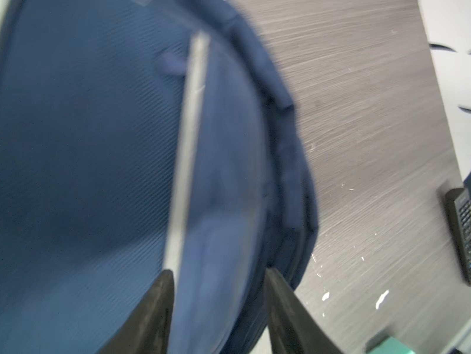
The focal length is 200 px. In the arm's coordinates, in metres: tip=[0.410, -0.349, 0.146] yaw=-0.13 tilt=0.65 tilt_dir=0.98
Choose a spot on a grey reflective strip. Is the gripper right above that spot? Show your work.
Grey reflective strip: at (193, 97)
Going straight down, the gripper lands at: (178, 234)
Gap right in the picture: about -0.006 m (measured parallel to the ground, though from here the point appears right of the landing spot)
Gap up in the picture: about 0.096 m
Picture right, in the arm's axes = (cos(yaw), sin(yaw)) = (cos(-0.13), sin(-0.13)) = (0.992, -0.130)
Picture up, in the arm's axes = (-sin(yaw), cos(yaw)) = (0.130, 0.992)
Move = gap right * picture right + gap up * picture up = -0.006 * (0.992, -0.130) + 0.096 * (0.130, 0.992) = (0.007, 0.096) m
New position = tip + move = (0.410, -0.349) + (0.007, 0.096) = (0.417, -0.253) m
Length of the move = sqrt(0.007^2 + 0.096^2) = 0.096 m
Lined up (within 0.02 m)? 0.096 >= 0.02, so no
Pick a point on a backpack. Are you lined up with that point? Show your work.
Backpack: at (69, 84)
Going straight down, the gripper lands at: (178, 234)
Gap right in the picture: about -0.072 m
Gap up in the picture: about 0.093 m
Picture right, in the arm's axes = (cos(yaw), sin(yaw)) = (cos(-0.13), sin(-0.13)) = (0.992, -0.130)
Picture up, in the arm's axes = (-sin(yaw), cos(yaw)) = (0.130, 0.992)
Move = gap right * picture right + gap up * picture up = -0.072 * (0.992, -0.130) + 0.093 * (0.130, 0.992) = (-0.059, 0.102) m
New position = tip + move = (0.410, -0.349) + (-0.059, 0.102) = (0.351, -0.247) m
Length of the move = sqrt((-0.059)^2 + 0.102^2) = 0.118 m
Lined up (within 0.02 m)? 0.118 >= 0.02, so no
